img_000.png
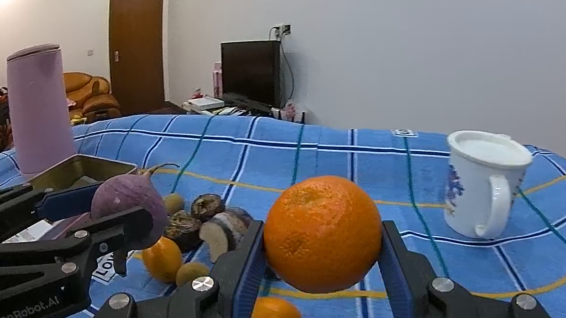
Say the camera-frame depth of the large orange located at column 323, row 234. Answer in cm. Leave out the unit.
9
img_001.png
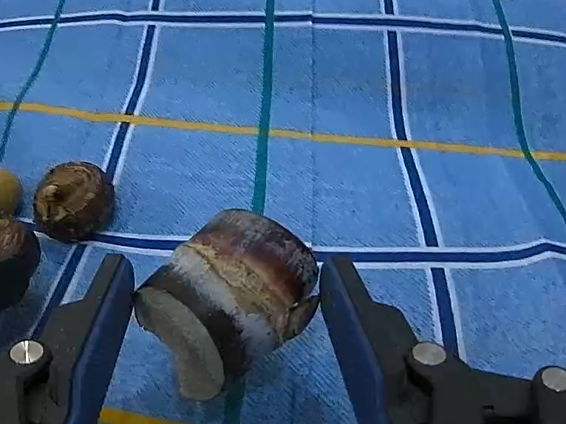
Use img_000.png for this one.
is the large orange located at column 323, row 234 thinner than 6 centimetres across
Yes
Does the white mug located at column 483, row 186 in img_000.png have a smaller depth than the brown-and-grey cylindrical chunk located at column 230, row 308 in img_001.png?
No
